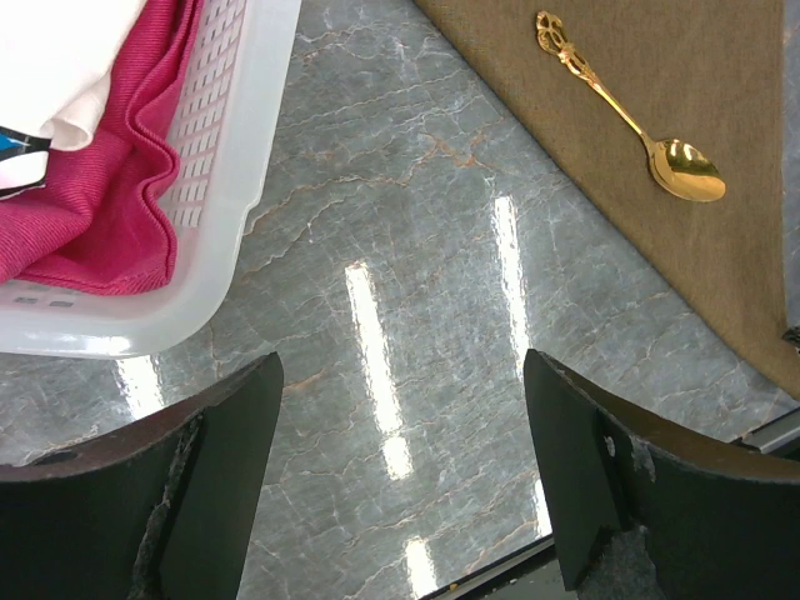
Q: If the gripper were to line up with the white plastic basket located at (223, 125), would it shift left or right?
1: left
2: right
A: 1: left
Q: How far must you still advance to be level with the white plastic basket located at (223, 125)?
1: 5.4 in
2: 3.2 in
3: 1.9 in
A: 2: 3.2 in
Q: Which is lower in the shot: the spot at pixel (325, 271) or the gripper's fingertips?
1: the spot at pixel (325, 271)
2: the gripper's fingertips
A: 2: the gripper's fingertips
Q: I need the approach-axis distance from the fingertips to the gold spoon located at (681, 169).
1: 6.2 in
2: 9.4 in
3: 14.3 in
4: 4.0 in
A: 2: 9.4 in
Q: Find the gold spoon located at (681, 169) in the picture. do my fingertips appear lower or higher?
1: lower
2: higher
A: 1: lower
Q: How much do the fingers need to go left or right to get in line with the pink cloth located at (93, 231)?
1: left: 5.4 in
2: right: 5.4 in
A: 1: left: 5.4 in
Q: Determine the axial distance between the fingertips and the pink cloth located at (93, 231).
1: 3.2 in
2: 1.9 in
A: 1: 3.2 in
